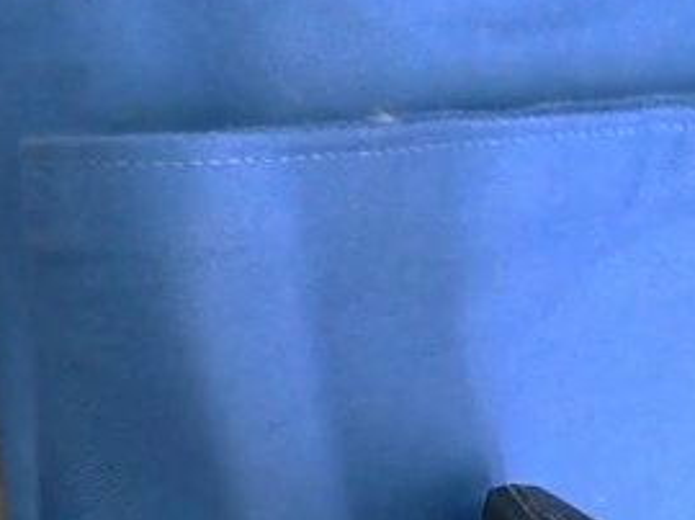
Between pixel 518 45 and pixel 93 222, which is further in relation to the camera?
pixel 518 45

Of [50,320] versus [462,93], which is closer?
[50,320]

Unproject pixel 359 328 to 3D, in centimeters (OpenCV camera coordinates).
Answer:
(0.1, 0.9, 13.7)

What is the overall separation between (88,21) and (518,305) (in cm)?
7.6

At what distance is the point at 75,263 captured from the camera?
12.3 centimetres

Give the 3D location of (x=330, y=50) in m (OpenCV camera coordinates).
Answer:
(-0.003, -0.030, 0.153)

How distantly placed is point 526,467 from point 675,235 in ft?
0.134

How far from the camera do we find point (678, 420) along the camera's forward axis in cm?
16.5

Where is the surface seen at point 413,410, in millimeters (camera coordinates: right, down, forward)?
(9, 21, 143)

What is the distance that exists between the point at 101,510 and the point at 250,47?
0.069m

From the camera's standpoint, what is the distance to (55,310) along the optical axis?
0.407 ft

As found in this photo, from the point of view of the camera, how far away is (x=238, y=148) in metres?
0.125

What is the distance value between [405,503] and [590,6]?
0.268ft

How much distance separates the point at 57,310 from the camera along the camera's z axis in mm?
124

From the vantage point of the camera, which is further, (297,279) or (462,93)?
(462,93)

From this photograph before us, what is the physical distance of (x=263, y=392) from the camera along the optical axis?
0.434 ft

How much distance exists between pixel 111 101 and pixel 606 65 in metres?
0.078

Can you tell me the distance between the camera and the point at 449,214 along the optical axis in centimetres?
13.9

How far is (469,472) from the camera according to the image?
0.149m

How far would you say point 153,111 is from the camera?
154mm

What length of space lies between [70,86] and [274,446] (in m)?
0.065
